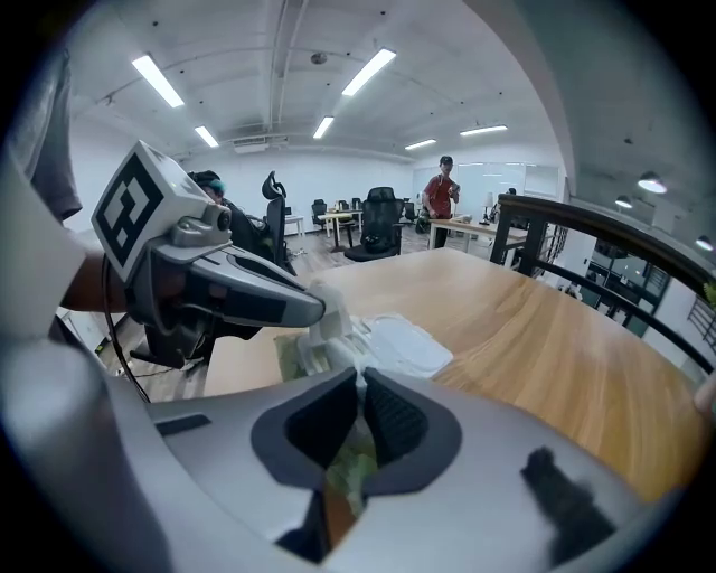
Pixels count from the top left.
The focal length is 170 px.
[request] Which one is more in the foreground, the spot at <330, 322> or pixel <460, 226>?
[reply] the spot at <330, 322>
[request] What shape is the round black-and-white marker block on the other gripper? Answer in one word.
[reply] Cube
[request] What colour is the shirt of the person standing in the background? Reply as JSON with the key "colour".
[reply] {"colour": "red"}
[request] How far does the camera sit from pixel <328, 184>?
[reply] approx. 4.58m
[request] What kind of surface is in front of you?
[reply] It is a table with a light brown wood-grain top.
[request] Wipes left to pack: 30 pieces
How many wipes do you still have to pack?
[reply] There are 30 pieces left to pack.
